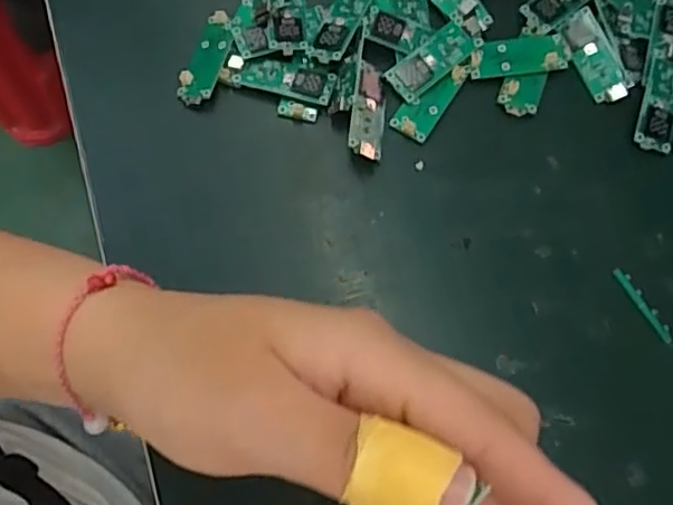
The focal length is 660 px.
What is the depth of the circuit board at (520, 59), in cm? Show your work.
Opposite edges: (471, 62), (567, 50)
Real span ≈ 4.7 cm
Apparent span = sqrt((567 - 471)^2 + (62 - 50)^2) = 97 px
Depth = focal length * real span / apparent span = 660 * 4.7 / 97 = 32.0 cm
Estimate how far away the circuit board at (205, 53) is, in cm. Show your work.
Opposite edges: (225, 12), (186, 105)
Real span ≈ 4.9 cm
Apparent span = sqrt((225 - 186)^2 + (105 - 12)^2) = 101 px
Depth = focal length * real span / apparent span = 660 * 4.9 / 101 = 32.0 cm
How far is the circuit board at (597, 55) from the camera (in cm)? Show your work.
Opposite edges: (572, 15), (618, 100)
Real span ≈ 4.7 cm
Apparent span = sqrt((618 - 572)^2 + (100 - 15)^2) = 97 px
Depth = focal length * real span / apparent span = 660 * 4.7 / 97 = 32.0 cm
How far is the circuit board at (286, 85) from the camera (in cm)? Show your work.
Opposite edges: (241, 69), (333, 92)
Real span ≈ 4.6 cm
Apparent span = sqrt((333 - 241)^2 + (92 - 69)^2) = 95 px
Depth = focal length * real span / apparent span = 660 * 4.6 / 95 = 32.0 cm
